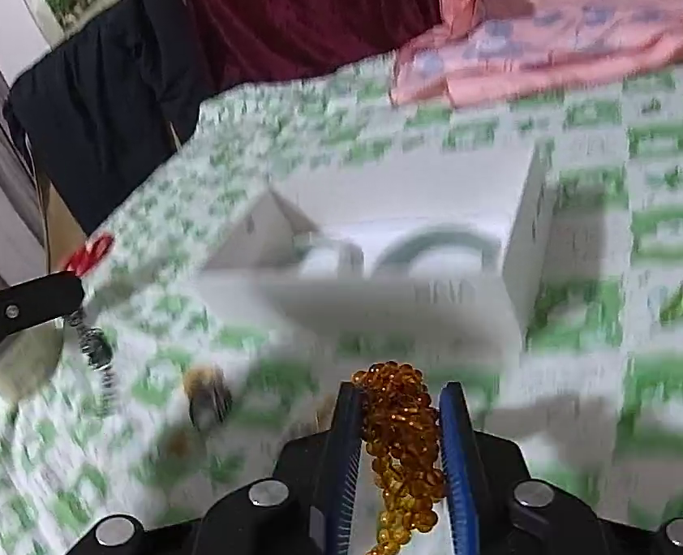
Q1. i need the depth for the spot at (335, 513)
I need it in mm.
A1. 74 mm

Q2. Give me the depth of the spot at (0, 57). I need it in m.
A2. 1.344 m

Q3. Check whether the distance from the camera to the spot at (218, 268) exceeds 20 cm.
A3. Yep

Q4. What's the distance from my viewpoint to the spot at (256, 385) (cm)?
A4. 25.8 cm

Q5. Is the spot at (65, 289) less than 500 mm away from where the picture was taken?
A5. Yep

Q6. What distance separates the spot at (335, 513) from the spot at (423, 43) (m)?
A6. 0.564 m

